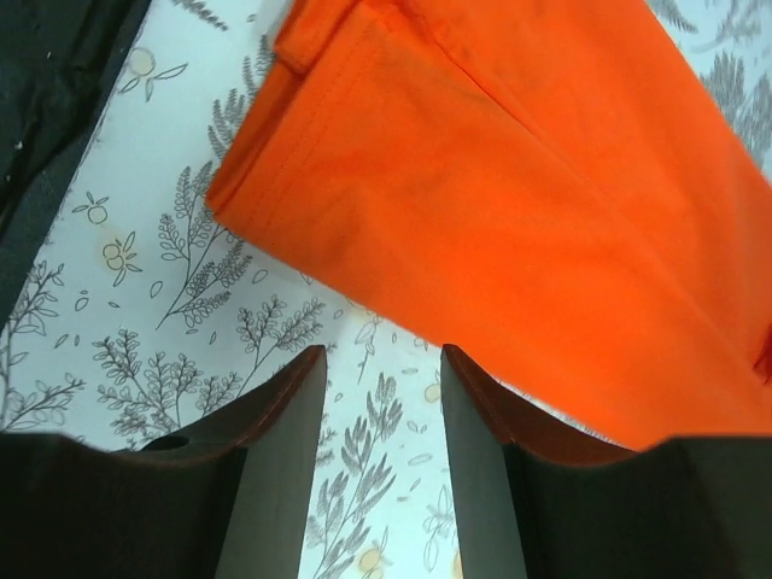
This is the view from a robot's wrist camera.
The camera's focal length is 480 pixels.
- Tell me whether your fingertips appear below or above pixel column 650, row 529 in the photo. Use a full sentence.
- In the photo, the fingertips are above pixel column 650, row 529.
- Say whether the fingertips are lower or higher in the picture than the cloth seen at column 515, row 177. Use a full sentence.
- The fingertips are lower in the picture.
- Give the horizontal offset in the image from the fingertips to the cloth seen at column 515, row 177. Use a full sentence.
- I need to move sideways to line up with the cloth seen at column 515, row 177, and the move is 58 millimetres to the right.
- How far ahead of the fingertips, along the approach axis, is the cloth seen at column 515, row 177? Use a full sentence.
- Looking down the gripper's axis, the fingertips are behind the cloth seen at column 515, row 177 by 93 millimetres.
